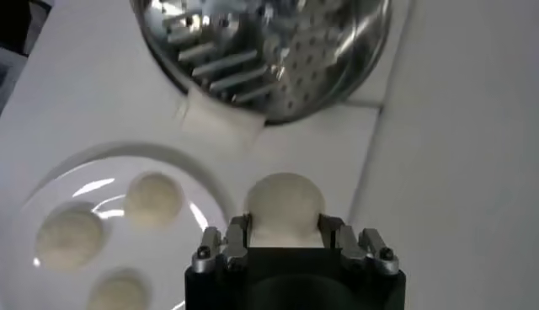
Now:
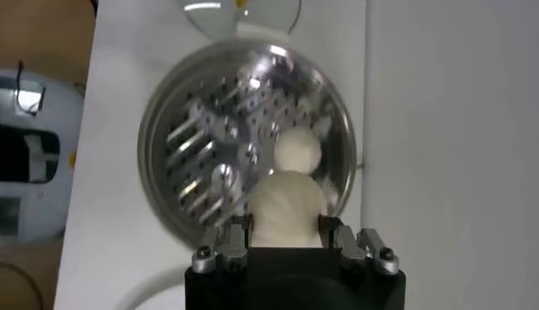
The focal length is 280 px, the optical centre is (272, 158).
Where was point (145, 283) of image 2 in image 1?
[103, 147]
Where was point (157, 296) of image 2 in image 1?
[111, 160]
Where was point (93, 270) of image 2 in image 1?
[49, 112]
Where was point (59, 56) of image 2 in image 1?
out of view
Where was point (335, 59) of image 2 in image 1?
out of view
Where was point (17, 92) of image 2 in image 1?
out of view
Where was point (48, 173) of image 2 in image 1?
hidden
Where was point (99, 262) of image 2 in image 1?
[58, 105]
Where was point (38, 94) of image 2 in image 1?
out of view
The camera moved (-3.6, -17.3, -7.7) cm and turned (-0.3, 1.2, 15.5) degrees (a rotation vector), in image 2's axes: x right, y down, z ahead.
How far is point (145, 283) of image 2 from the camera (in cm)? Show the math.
Match in image 1: (103, 147)
Lens distortion: small
Without the rotation = (103, 147) rotated by (0.3, -1.2, -15.5) degrees = (98, 192)
Shift in y = 192 - 283 = -91 px
Pixels from centre = 192 - 158 = 34 px
Depth = (focal length * move down - pixels from centre * move ahead) / shift = (280 * (-17.3) - 34 * (-7.7)) / (-91) = (-4844 - (-261.8)) / (-91) = -4582.2 / (-91) = 50.4 cm
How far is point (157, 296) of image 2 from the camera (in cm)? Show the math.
Match in image 1: (111, 160)
Lens distortion: small
Without the rotation = (111, 160) rotated by (0.3, -1.2, -15.5) degrees = (110, 203)
Shift in y = 203 - 296 = -93 px
Pixels from centre = 203 - 158 = 45 px
Depth = (focal length * move down - pixels from centre * move ahead) / shift = (280 * (-17.3) - 45 * (-7.7)) / (-93) = (-4844 - (-346.5)) / (-93) = -4497.5 / (-93) = 48.4 cm
